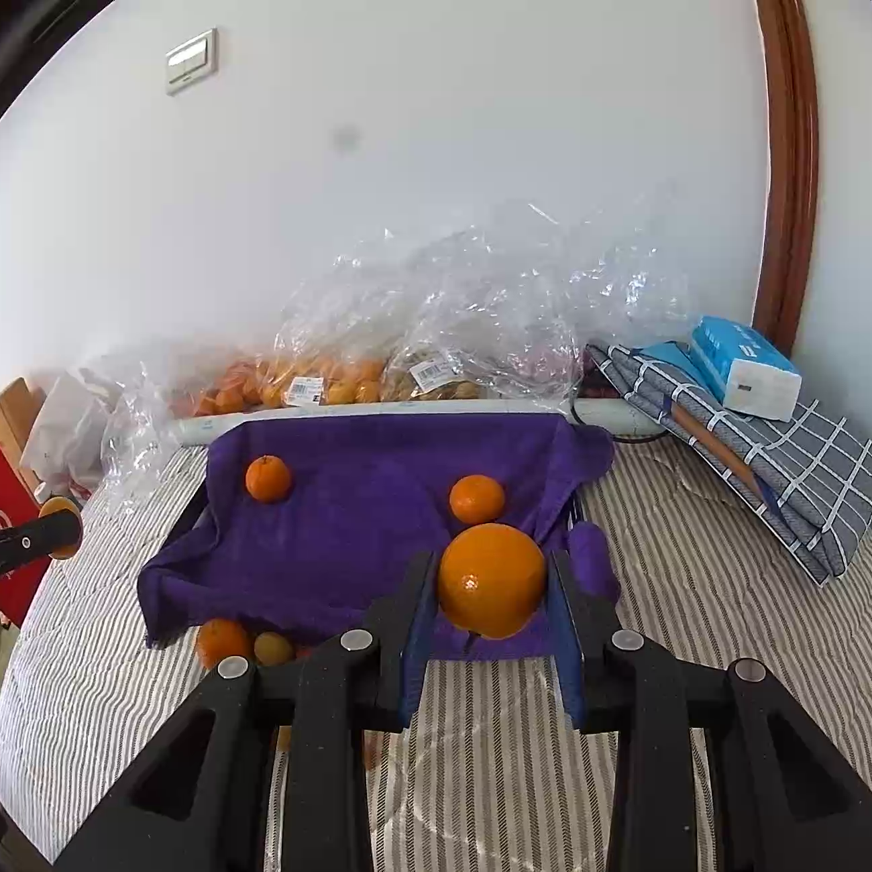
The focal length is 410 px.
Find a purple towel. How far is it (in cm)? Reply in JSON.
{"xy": [299, 567], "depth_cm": 28.0}
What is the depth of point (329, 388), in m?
0.43
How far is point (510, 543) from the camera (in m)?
0.11
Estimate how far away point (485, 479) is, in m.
0.31
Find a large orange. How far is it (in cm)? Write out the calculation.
Location: (492, 570)
Endpoints: (472, 632), (510, 526)
Span in the image = sqrt((510 - 472)^2 + (632 - 526)^2) = 113 px
Actual span ≈ 3.1 cm
Distance from the camera = focal length * actual span / span in the image = 410 * 3.1 / 113 = 11.2 cm
